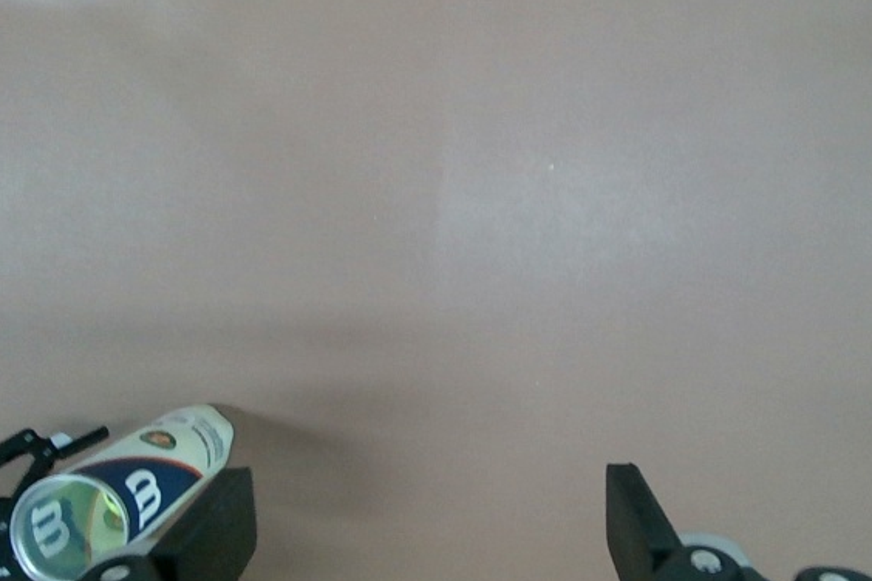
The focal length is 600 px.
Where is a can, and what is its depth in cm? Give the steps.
Location: (84, 512)
Endpoints: (99, 452), (150, 534)
Span in pixels = √((150 − 99)² + (534 − 452)²) = 97 px
True span ≈ 6.9 cm
Distance from the camera = focal length × true span / span in pixels = 600 × 6.9 / 97 = 42.7 cm
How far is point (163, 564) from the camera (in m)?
0.113
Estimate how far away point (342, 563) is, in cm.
59.6
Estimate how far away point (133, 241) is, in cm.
59.7
